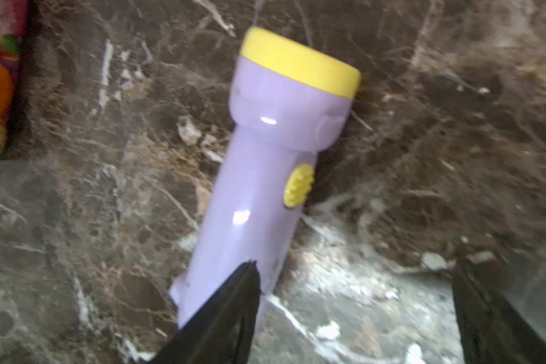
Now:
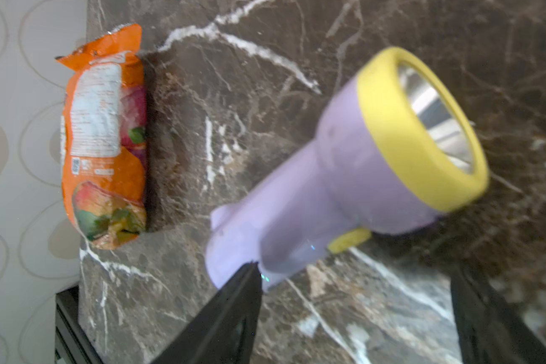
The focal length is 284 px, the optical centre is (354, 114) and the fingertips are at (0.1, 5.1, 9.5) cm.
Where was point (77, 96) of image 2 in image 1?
out of view
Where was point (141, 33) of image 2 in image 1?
out of view
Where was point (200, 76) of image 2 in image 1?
out of view
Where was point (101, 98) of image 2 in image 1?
out of view
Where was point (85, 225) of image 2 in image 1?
out of view
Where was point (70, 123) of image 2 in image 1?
out of view
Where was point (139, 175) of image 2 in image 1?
[5, 89]
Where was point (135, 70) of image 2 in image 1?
out of view
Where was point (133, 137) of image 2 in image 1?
[4, 44]
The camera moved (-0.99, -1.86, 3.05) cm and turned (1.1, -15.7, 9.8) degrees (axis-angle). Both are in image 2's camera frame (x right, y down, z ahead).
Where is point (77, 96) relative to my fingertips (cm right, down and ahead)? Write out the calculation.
Same point in image 1: out of view, so can't triangulate
Depth ≈ 21.2 cm
Right of the camera = (x - centre x) · depth / focal length = (77 - 354) · 21.2 / 284 = -20.7 cm
Down from the camera = (y - centre y) · depth / focal length = (96 - 114) · 21.2 / 284 = -1.3 cm
Offset = (right, down, depth) - fingertips = (-20.7, -1.3, 21.2) - (0.1, 5.1, 9.5) = (-20.8, -6.4, 11.7) cm
Would the fingertips close on that exact spot? no
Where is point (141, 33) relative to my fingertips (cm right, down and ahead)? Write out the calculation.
Same point in image 1: out of view, so can't triangulate
Depth ≈ 20.2 cm
Right of the camera ≈ -15.2 cm
Down from the camera ≈ -5.4 cm
Offset = (right, down, depth) - fingertips = (-15.2, -5.4, 20.2) - (0.1, 5.1, 9.5) = (-15.3, -10.5, 10.7) cm
Would the fingertips close on that exact spot? no
